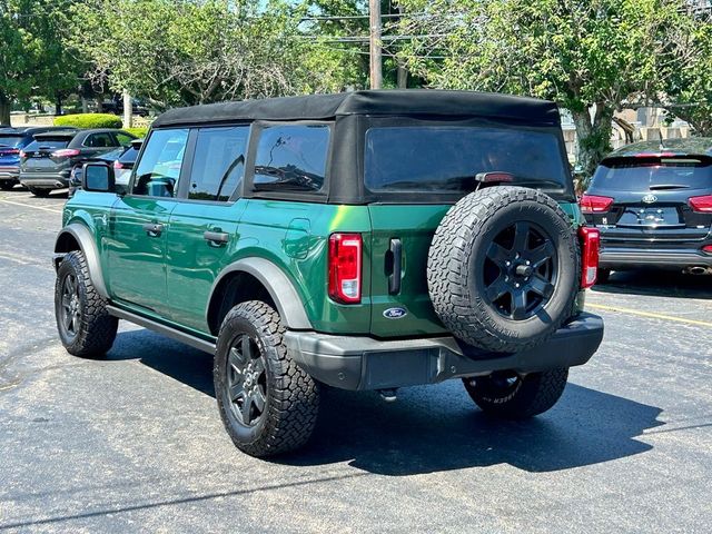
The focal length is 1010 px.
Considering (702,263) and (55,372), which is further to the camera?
(702,263)

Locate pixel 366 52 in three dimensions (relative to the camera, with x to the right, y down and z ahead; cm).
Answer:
(51, -1025, 4841)

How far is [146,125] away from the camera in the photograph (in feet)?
168

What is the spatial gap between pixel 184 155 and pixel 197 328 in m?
1.16

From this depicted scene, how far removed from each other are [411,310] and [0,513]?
2117 millimetres

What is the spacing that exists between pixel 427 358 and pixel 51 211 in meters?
17.2

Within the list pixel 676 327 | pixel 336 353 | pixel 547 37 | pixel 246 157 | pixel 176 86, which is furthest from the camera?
pixel 176 86

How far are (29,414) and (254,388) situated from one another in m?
1.70

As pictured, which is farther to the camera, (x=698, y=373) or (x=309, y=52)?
(x=309, y=52)

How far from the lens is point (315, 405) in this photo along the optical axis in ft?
16.8

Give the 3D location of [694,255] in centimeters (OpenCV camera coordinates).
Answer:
(353, -12, 1055)

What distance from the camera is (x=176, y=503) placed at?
4703mm

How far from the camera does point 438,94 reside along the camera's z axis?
533cm

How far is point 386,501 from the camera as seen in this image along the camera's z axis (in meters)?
4.76

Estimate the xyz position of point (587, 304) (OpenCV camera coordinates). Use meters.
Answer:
(2.38, 0.38, 10.40)

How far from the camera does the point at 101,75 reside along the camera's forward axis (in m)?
34.0

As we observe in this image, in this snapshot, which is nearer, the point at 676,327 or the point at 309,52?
the point at 676,327

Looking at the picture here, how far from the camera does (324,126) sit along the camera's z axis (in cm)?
520

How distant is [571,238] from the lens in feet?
16.6

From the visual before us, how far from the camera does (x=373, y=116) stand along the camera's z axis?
5102 millimetres

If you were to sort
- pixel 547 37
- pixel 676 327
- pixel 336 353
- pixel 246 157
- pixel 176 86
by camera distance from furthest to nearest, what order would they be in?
pixel 176 86 > pixel 547 37 > pixel 676 327 > pixel 246 157 > pixel 336 353

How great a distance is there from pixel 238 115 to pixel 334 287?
1543mm

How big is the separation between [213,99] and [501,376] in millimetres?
29642
